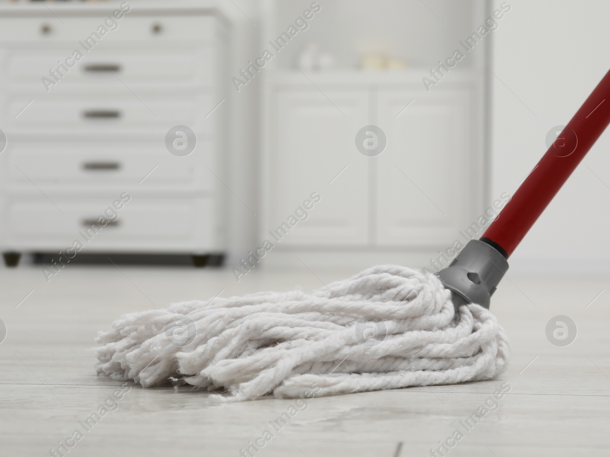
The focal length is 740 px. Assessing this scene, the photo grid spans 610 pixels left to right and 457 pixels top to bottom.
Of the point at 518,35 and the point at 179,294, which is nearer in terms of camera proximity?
the point at 179,294

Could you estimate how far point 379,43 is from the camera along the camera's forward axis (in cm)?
320

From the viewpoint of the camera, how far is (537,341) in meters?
0.98

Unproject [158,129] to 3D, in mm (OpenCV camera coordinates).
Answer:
(-549, -372, 2760)

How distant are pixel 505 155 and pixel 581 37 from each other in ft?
1.49

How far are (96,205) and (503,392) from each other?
2.37 meters

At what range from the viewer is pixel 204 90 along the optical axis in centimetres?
276

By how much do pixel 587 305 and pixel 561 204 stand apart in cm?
105

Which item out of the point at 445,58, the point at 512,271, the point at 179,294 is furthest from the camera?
the point at 445,58

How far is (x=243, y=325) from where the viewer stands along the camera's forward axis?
59 centimetres

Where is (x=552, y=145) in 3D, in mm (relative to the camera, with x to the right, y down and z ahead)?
(254, -86, 772)

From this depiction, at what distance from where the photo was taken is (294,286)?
1.84 m

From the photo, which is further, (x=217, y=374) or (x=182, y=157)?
(x=182, y=157)

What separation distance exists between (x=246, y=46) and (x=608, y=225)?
5.24ft

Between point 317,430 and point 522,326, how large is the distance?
0.75 metres

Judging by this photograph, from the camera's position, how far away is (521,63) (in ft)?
8.38

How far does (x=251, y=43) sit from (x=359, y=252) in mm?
1015

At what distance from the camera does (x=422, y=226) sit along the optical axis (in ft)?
9.33

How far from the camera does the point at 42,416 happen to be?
1.67ft

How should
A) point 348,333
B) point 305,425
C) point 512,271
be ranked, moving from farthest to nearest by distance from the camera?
point 512,271
point 348,333
point 305,425

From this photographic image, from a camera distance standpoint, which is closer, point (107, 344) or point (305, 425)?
point (305, 425)

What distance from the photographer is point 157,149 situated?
2759mm

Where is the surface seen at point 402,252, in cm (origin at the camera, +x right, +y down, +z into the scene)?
(38, 9, 286)
